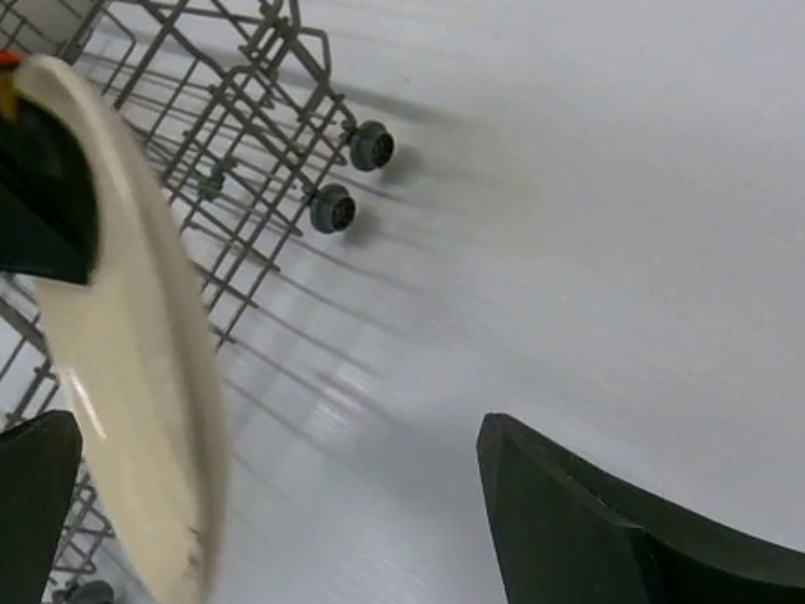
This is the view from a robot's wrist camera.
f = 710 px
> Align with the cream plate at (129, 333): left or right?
left
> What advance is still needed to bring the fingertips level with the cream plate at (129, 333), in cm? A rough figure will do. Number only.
7
